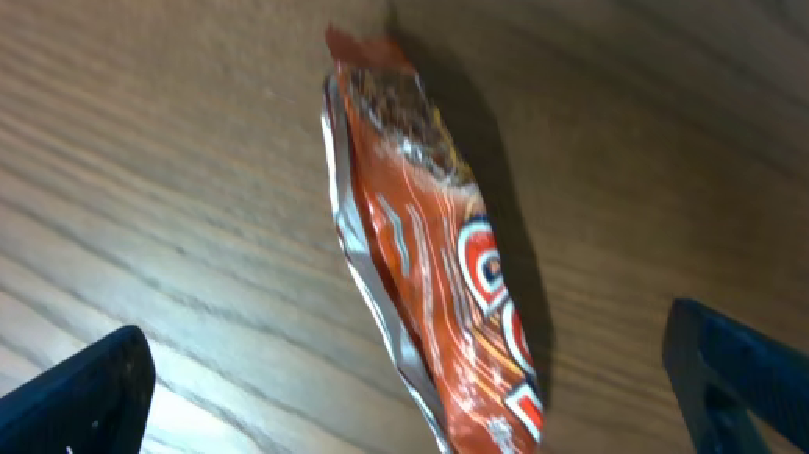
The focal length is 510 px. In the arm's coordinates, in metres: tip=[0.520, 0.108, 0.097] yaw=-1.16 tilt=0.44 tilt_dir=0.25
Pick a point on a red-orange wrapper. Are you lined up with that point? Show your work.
Red-orange wrapper: at (416, 234)
Going straight down, the gripper lands at: (373, 269)
Error right in the picture: about 0.014 m
Error up in the picture: about 0.014 m
Picture right, in the arm's axes = (cos(yaw), sin(yaw)) = (cos(-1.16), sin(-1.16)) = (0.399, -0.917)
Picture up, in the arm's axes = (-sin(yaw), cos(yaw)) = (0.917, 0.399)
Move = error right * picture right + error up * picture up = 0.014 * (0.399, -0.917) + 0.014 * (0.917, 0.399) = (0.018, -0.007) m
Target = tip + move = (0.520, 0.108) + (0.018, -0.007) = (0.538, 0.101) m
Distance to move = sqrt(0.018^2 + (-0.007)^2) = 0.019 m
Lined up (within 0.02 m)? 0.019 < 0.02, so yes
